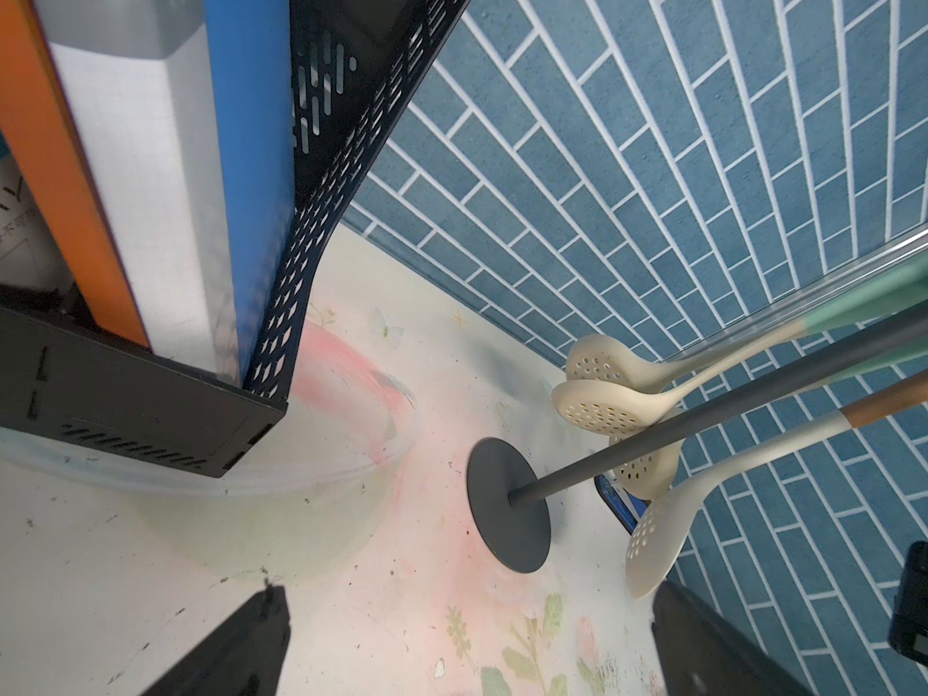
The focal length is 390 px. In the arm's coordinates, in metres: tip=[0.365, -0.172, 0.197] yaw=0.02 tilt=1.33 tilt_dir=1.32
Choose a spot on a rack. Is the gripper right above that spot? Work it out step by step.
Rack: at (24, 366)
Where the gripper would land: (190, 675)
Gap right in the image ~ -0.114 m
Gap up in the image ~ 0.077 m
Image right, in the arm's axes = (cos(yaw), sin(yaw)) = (cos(0.02), sin(0.02)) = (1.000, 0.020)
Image up, in the arm's axes = (-sin(yaw), cos(yaw)) = (-0.020, 1.000)
Move = gap right * image right + gap up * image up = -0.114 * (1.000, 0.020) + 0.077 * (-0.020, 1.000) = (-0.116, 0.075) m
Target = tip + move = (0.365, -0.172) + (-0.116, 0.075) = (0.249, -0.097) m
Distance to move = sqrt((-0.116)**2 + 0.075**2) = 0.138 m
Lined up (within 0.02 m)? 0.138 >= 0.02, so no
